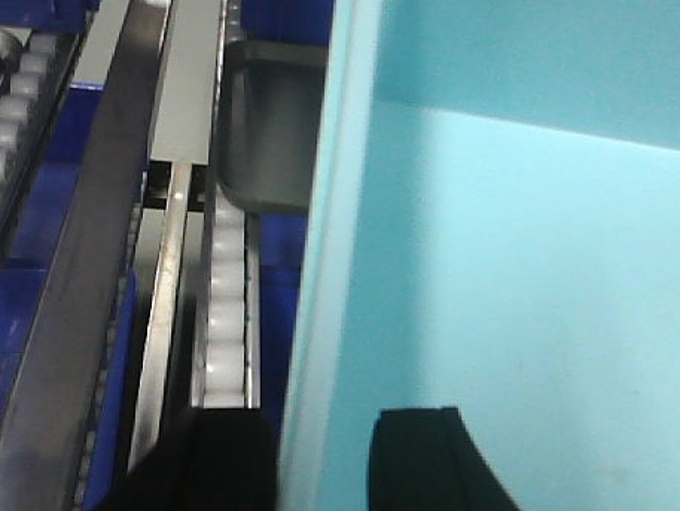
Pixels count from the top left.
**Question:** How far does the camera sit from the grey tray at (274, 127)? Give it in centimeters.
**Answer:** ~60.5 cm

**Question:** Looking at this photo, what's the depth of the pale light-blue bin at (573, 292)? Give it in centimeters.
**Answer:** ~21.7 cm

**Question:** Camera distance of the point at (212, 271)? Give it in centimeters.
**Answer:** ~48.8 cm

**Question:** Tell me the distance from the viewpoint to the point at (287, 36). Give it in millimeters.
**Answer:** ~665 mm

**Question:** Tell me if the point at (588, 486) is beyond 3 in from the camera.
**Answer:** yep

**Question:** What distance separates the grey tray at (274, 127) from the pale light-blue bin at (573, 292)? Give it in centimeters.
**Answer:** ~42.2 cm

